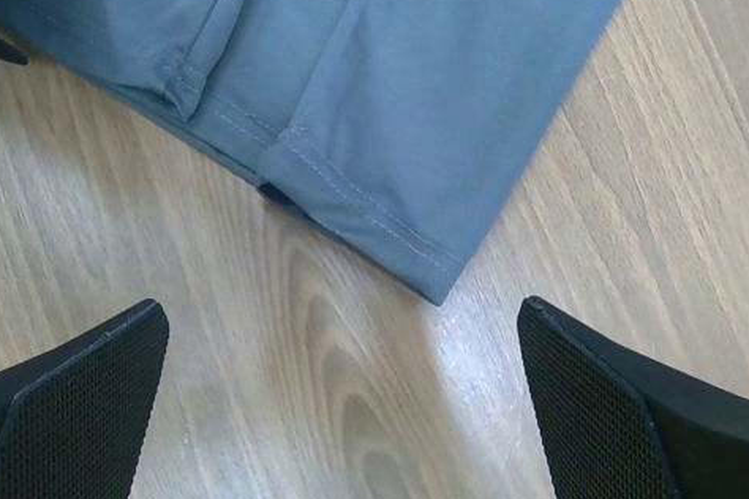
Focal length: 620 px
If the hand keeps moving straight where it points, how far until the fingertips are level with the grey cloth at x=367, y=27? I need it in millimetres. About 148 millimetres.
